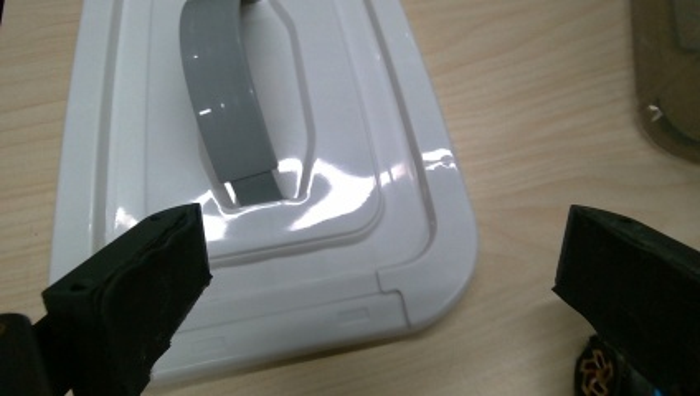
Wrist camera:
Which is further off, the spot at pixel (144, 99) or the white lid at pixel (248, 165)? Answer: spot at pixel (144, 99)
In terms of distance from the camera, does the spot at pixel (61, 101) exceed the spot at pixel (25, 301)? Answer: yes
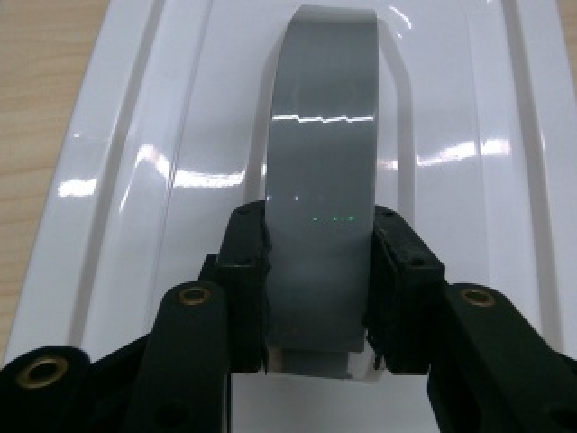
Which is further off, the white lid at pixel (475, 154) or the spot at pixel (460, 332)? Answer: white lid at pixel (475, 154)
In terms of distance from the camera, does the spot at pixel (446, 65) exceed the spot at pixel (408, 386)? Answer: yes
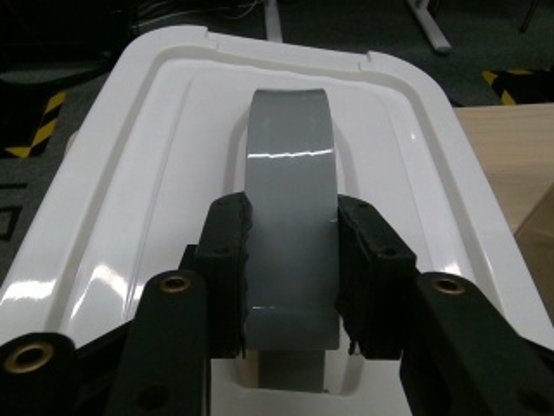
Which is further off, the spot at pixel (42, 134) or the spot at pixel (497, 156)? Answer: spot at pixel (42, 134)
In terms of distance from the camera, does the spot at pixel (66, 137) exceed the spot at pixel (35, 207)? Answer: yes
